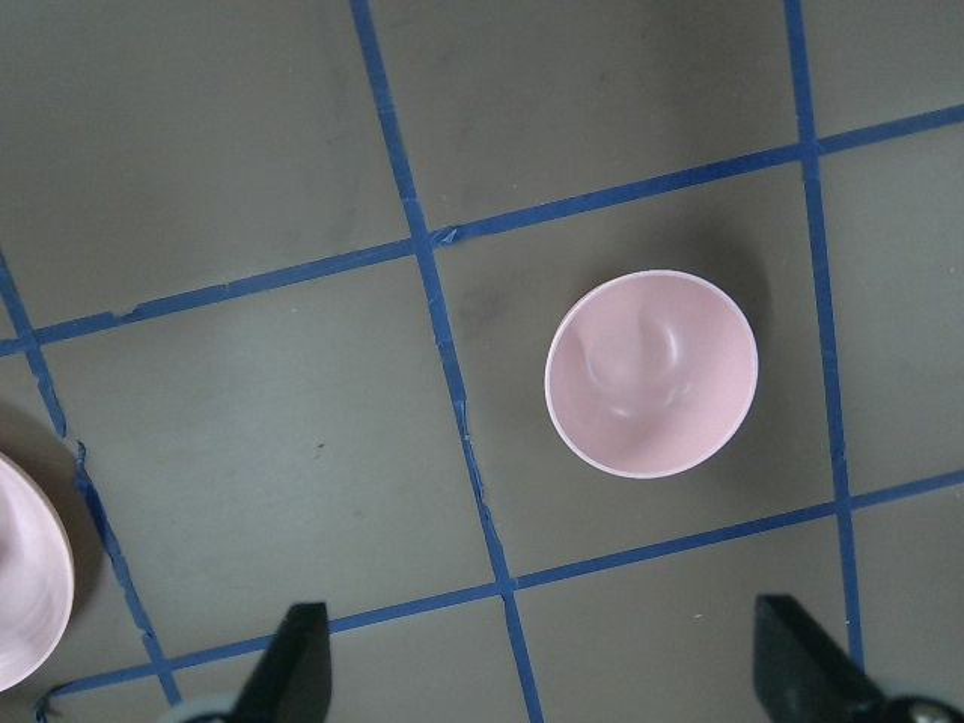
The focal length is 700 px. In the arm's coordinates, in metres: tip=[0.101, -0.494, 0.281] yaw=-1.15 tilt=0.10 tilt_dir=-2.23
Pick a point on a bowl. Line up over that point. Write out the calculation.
Bowl: pixel (651, 375)
Going straight down, the gripper lands at: (485, 369)
Gap right in the picture: about 0.104 m
Gap up in the picture: about -0.006 m
Picture right, in the arm's axes = (cos(yaw), sin(yaw)) = (cos(-1.15), sin(-1.15)) = (0.408, -0.913)
Picture up, in the arm's axes = (-sin(yaw), cos(yaw)) = (0.913, 0.408)
Move = gap right * picture right + gap up * picture up = 0.104 * (0.408, -0.913) + (-0.006) * (0.913, 0.408) = (0.037, -0.097) m
Goal = tip + move = (0.101, -0.494) + (0.037, -0.097) = (0.138, -0.591) m
Distance to move = sqrt(0.037^2 + (-0.097)^2) = 0.104 m
Lined up to begin with (within 0.02 m)? 0.104 >= 0.02, so no
